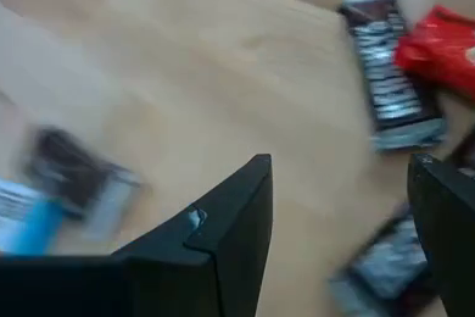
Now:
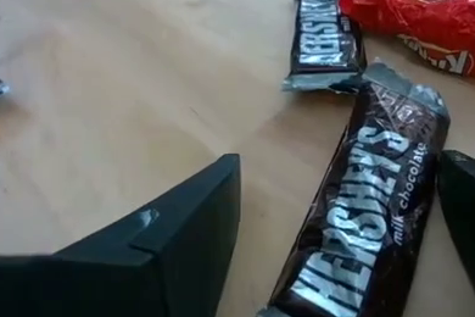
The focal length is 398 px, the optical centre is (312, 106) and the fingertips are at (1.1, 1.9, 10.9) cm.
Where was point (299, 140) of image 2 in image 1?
[389, 195]
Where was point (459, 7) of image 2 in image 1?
out of view
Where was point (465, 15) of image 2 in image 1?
out of view
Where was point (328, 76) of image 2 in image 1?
[411, 129]
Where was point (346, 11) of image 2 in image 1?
[405, 65]
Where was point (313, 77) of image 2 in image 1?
[398, 132]
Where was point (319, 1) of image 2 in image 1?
[373, 36]
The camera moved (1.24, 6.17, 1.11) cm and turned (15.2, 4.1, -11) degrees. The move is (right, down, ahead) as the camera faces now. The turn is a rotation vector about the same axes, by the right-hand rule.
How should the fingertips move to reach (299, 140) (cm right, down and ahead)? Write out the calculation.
Same point in image 1: (389, 195)
Lens distortion: small
Without the rotation = (389, 195) rotated by (-15.2, -4.1, 11) degrees = (336, 326)
Shift in y = 326 - 140 = 186 px
Pixels from centre = 326 - 106 = 220 px
Depth = (focal length * move down - pixels from centre * move ahead) / shift = (398 * 6.17 - 220 * 1.11) / 186 = (2455.66 - 244.2) / 186 = 2211.46 / 186 = 11.9 cm
Right of the camera = (x - centre x) * depth / focal length = (299 - 312) * 11.9 / 398 = -0.4 cm
Down from the camera = (y - centre y) * depth / focal length = (140 - 106) * 11.9 / 398 = 1.0 cm
From the fingertips = (right, down, depth) - fingertips = (-0.4, 1.0, 11.9) - (1.1, 1.9, 10.9) = (-1.5, -0.9, 1.0) cm
Would closing now pinch that exact spot? maybe
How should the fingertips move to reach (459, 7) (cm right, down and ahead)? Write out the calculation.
Same point in image 1: out of view, so can't triangulate
Depth by eye: about 12.5 cm
Right of the camera = (x - centre x) * depth / focal length = (459 - 312) * 12.5 / 398 = 4.6 cm
Down from the camera = (y - centre y) * depth / focal length = (7 - 106) * 12.5 / 398 = -3.1 cm
From the fingertips = (right, down, depth) - fingertips = (4.6, -3.1, 12.5) - (1.1, 1.9, 10.9) = (3.5, -5.0, 1.6) cm
Would closing now pinch that exact spot? no
